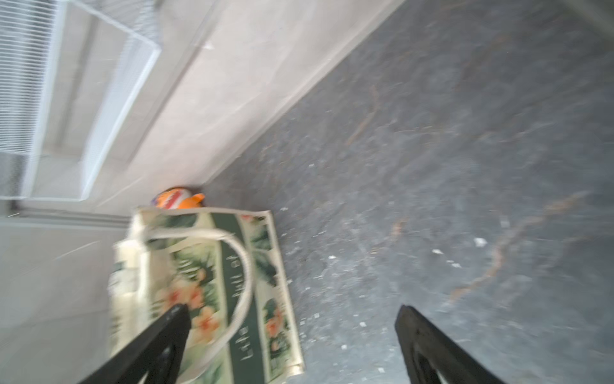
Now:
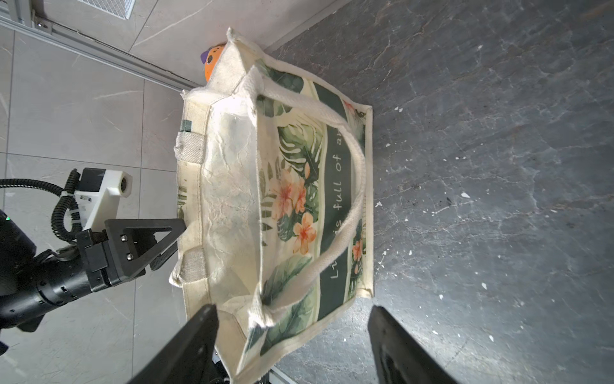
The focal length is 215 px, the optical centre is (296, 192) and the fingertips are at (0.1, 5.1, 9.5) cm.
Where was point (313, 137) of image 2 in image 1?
[204, 250]
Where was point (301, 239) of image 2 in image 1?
[202, 330]
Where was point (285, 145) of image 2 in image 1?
[179, 262]
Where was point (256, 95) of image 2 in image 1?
[147, 241]
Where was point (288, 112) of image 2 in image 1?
[184, 239]
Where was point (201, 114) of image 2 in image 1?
[132, 254]
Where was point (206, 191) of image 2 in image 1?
[141, 313]
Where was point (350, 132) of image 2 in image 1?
[234, 239]
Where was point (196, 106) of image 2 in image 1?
[125, 250]
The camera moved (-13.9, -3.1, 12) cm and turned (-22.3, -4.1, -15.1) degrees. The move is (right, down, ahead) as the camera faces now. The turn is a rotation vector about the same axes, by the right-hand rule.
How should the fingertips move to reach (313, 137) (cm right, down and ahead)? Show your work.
In image 1: (204, 250)
Lens distortion: small
Without the rotation = (204, 250) rotated by (22.3, 4.1, 15.1) degrees = (222, 142)
Disparity in x = 222 − 313 = -91 px
Pixels from centre = 222 − 296 = -74 px
Depth = (focal length × move right − pixels from centre × move ahead) / disparity = (215 × (-13.9) − (-74) × 12) / (-91) = (-2988.5 − (-888)) / (-91) = -2100.5 / (-91) = 23.1 cm
Right of the camera ≈ 1.8 cm
Down from the camera ≈ -5.5 cm
Offset = (right, down, depth) − fingertips = (1.8, -5.5, 23.1) − (0.1, 5.1, 9.5) = (1.7, -10.6, 13.6) cm
Is that point where the fingertips would close? no
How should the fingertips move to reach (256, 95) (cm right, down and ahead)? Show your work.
In image 1: (147, 241)
Lens distortion: small
Without the rotation = (147, 241) rotated by (22.3, 4.1, 15.1) degrees = (169, 119)
Disparity in x = 169 − 256 = -87 px
Pixels from centre = 169 − 296 = -127 px
Depth = (focal length × move right − pixels from centre × move ahead) / disparity = (215 × (-13.9) − (-127) × 12) / (-87) = (-2988.5 − (-1524)) / (-87) = -1464.5 / (-87) = 16.8 cm
Right of the camera ≈ -3.2 cm
Down from the camera ≈ -7.1 cm
Offset = (right, down, depth) − fingertips = (-3.2, -7.1, 16.8) − (0.1, 5.1, 9.5) = (-3.3, -12.2, 7.3) cm
Is that point where the fingertips would close? no
